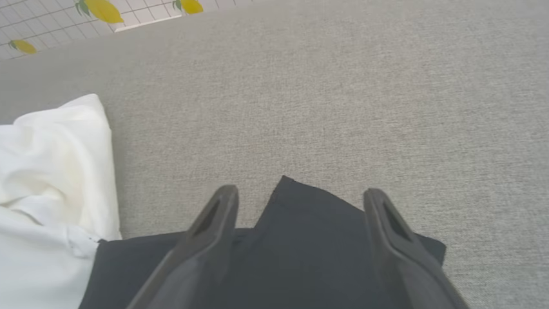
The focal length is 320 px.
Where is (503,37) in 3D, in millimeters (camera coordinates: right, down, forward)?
(189, -97, 252)

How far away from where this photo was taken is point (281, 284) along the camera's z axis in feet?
0.580

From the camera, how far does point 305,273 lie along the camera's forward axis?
6.96 inches

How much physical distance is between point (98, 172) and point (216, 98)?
110mm

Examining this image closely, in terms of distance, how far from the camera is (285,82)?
0.275 m

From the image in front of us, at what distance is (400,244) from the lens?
83 mm

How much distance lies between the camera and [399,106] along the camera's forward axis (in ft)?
0.755

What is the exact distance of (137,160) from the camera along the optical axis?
0.259m

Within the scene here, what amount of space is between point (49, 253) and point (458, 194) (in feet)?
0.821

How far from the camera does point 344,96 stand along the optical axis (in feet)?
0.813

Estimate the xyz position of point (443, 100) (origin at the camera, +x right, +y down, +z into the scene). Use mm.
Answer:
(123, -39, 225)

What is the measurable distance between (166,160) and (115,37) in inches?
10.07

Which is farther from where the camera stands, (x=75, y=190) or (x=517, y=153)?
(x=75, y=190)

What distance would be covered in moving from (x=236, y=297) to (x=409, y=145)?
0.476ft

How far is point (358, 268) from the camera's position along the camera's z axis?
0.171 metres

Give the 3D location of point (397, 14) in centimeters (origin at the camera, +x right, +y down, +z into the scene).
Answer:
(11.9, -13.4, 30.2)

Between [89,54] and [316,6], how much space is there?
28.2 cm

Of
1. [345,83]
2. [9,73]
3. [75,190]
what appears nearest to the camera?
[75,190]

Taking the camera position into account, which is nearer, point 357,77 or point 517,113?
point 517,113

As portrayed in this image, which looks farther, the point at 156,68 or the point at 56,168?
the point at 156,68

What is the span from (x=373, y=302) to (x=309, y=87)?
169 mm

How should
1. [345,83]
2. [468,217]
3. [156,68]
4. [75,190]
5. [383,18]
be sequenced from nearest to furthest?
[468,217], [75,190], [345,83], [383,18], [156,68]

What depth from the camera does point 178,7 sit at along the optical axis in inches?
35.46
